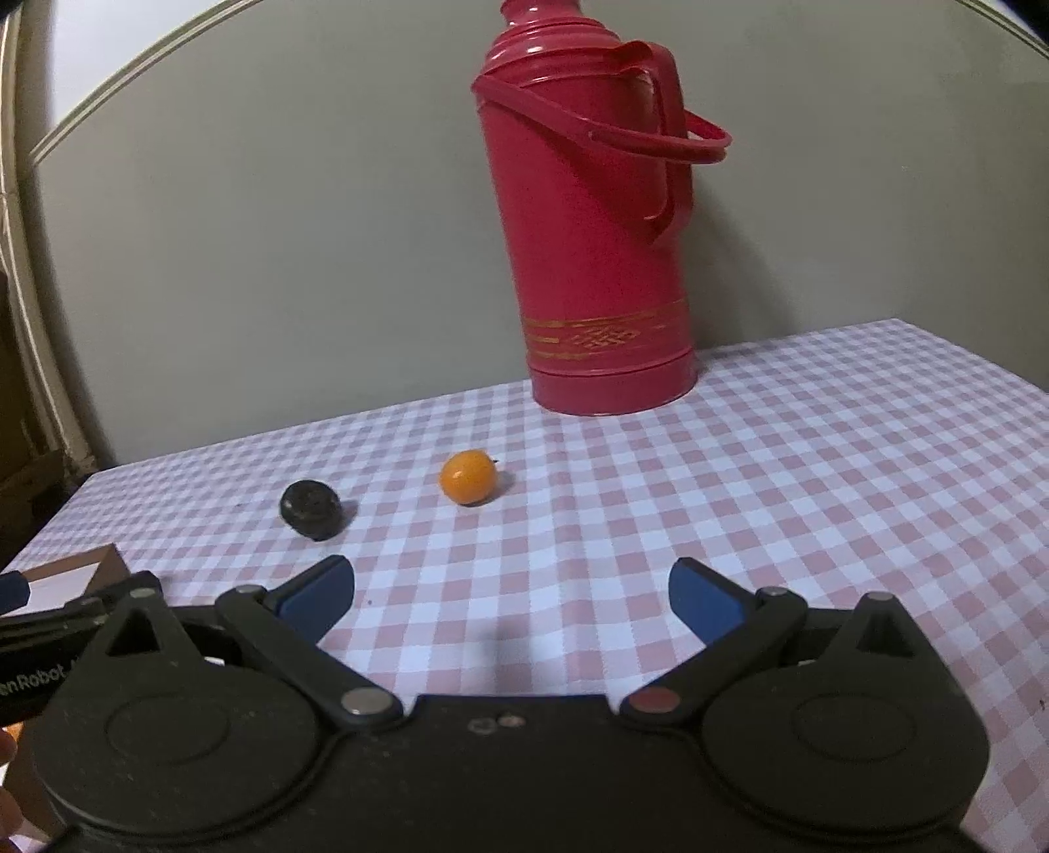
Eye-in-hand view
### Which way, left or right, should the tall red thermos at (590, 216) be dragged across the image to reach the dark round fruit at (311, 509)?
left

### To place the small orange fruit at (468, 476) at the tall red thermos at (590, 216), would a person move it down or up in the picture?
up

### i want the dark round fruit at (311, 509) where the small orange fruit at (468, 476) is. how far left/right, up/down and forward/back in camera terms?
right 3.9 inches / up 0.8 inches / forward 0.1 inches

